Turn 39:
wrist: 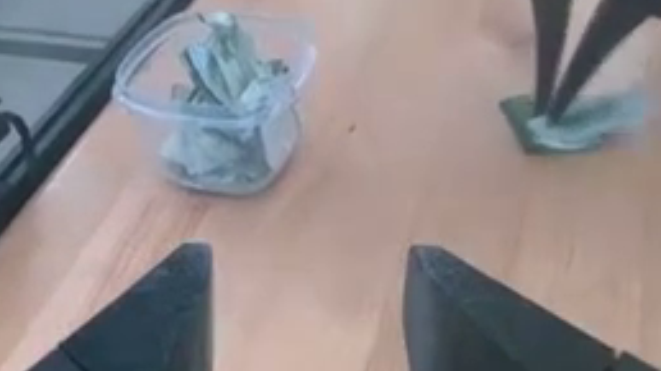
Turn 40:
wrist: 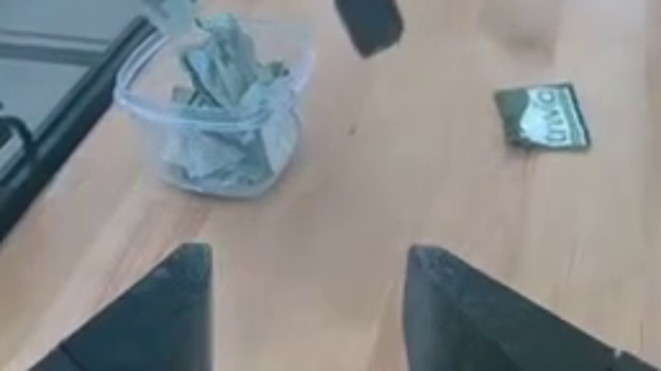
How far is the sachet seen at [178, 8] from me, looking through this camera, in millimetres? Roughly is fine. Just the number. 375
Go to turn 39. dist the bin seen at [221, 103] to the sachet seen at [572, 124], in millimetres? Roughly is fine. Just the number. 175
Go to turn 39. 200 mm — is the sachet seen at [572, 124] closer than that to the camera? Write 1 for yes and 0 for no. 0
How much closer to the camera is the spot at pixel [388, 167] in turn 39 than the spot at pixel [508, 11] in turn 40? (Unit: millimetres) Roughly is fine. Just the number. 109
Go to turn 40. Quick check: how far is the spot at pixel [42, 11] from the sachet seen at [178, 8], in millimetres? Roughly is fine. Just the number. 2079
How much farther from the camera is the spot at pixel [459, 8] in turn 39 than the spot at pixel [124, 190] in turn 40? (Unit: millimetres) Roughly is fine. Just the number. 116
